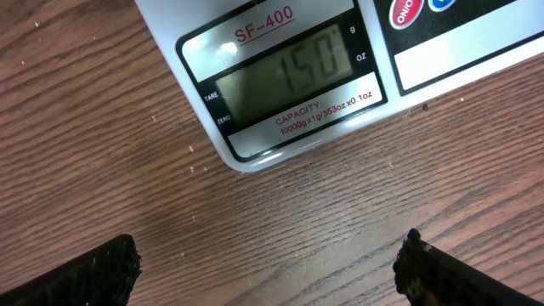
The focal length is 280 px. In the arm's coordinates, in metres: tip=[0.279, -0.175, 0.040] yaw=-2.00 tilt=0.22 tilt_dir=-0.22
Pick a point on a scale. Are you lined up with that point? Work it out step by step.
Scale: at (297, 69)
Where the gripper would land: (276, 196)
Error right in the image ≈ 0.009 m
Error up in the image ≈ 0.062 m
Image right, in the arm's axes = (cos(yaw), sin(yaw)) = (cos(-2.00), sin(-2.00)) = (-0.416, -0.909)
Image up, in the arm's axes = (-sin(yaw), cos(yaw)) = (0.909, -0.416)
Move = error right * image right + error up * image up = 0.009 * (-0.416, -0.909) + 0.062 * (0.909, -0.416) = (0.053, -0.034) m
Target = tip + move = (0.279, -0.175) + (0.053, -0.034) = (0.332, -0.209) m
Length of the move = sqrt(0.053^2 + (-0.034)^2) = 0.063 m
Lined up (within 0.02 m)? 0.063 >= 0.02, so no
